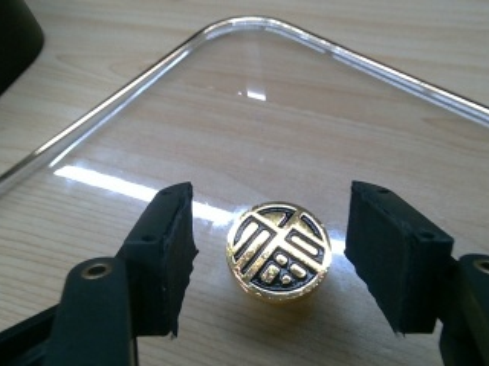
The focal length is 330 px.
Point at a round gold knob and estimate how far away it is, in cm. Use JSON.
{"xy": [277, 249], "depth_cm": 9.4}
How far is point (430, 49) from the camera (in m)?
0.194
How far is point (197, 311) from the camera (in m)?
0.124
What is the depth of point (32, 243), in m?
0.143
